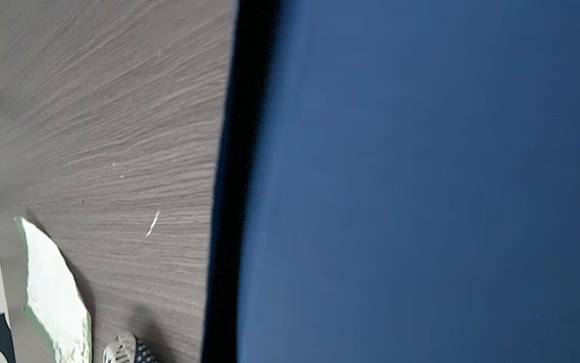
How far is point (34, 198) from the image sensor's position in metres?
0.372

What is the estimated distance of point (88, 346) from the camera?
0.317 m

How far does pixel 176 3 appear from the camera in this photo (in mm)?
199

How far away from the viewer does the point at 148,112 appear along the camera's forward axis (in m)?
0.225

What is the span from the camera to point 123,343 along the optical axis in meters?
0.233

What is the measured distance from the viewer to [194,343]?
219 mm

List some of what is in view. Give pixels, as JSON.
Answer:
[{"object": "envelope", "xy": [490, 208]}]

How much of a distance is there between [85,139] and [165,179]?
0.108 m

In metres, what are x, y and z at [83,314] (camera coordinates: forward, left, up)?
(0.315, 0.183, -0.109)

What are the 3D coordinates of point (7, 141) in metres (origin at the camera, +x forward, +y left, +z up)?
(0.414, 0.330, 0.044)

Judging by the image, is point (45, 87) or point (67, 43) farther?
point (45, 87)

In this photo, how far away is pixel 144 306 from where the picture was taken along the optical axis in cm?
25.1

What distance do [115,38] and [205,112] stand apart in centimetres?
9.9

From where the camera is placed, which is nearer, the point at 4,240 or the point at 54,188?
the point at 54,188

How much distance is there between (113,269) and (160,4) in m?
0.177

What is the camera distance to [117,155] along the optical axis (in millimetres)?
254

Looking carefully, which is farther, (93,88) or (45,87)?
(45,87)

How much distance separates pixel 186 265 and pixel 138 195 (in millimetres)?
59
